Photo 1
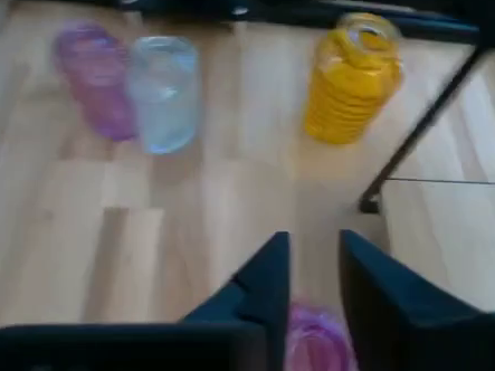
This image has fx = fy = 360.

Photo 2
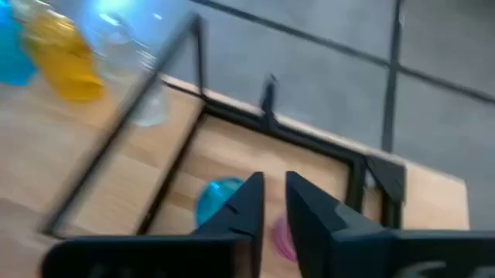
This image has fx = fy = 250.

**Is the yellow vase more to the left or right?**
left

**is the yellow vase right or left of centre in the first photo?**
right

